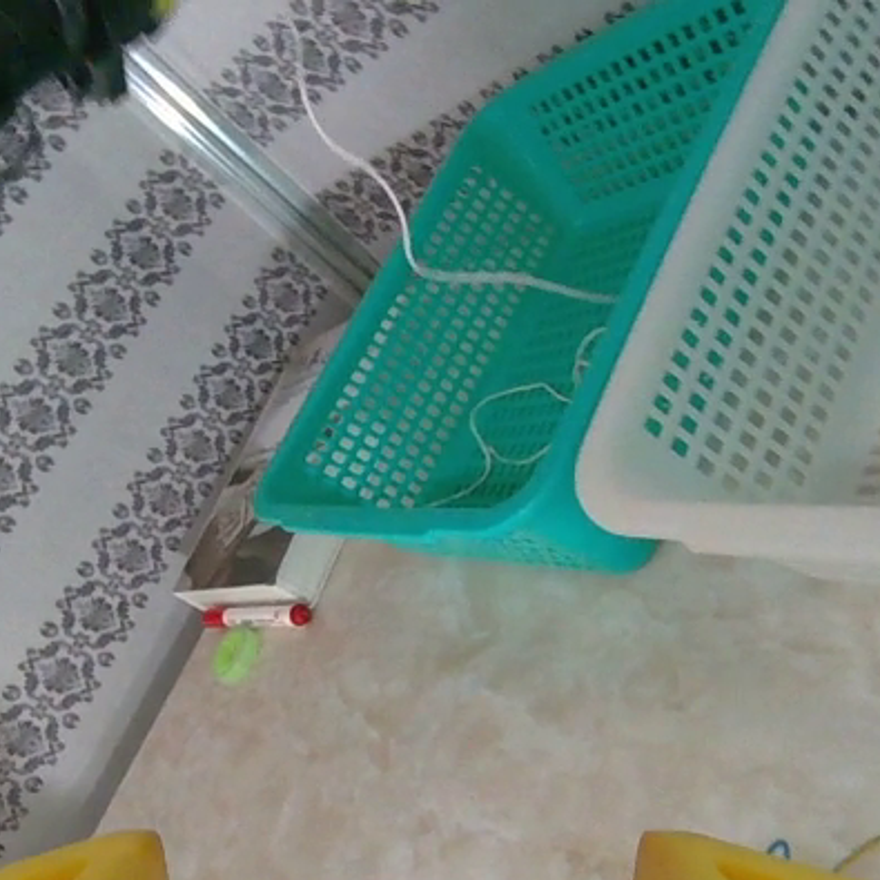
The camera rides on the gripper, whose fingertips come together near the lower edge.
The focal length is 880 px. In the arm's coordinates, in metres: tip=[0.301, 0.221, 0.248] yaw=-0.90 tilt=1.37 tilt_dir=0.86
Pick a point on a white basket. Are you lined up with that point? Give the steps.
White basket: at (874, 317)
Where the gripper would land if lowered straight down: right of the picture
Offset right in the picture ≈ 0.087 m (measured in the arm's xy plane; from this camera angle, the point appears left of the landing spot)
Offset up in the picture ≈ 0.296 m
Picture right, in the arm's axes = (cos(yaw), sin(yaw)) = (cos(-0.90), sin(-0.90)) = (0.622, -0.783)
Picture up, in the arm's axes = (-sin(yaw), cos(yaw)) = (0.783, 0.622)
Move = offset right × picture right + offset up × picture up = 0.087 × (0.622, -0.783) + 0.296 × (0.783, 0.622) = (0.286, 0.116) m
Target = tip + move = (0.301, 0.221) + (0.286, 0.116) = (0.587, 0.337) m
Distance to move = √(0.286² + 0.116²) = 0.309 m
Lined up (within 0.02 m)? 0.309 ≥ 0.02, so no
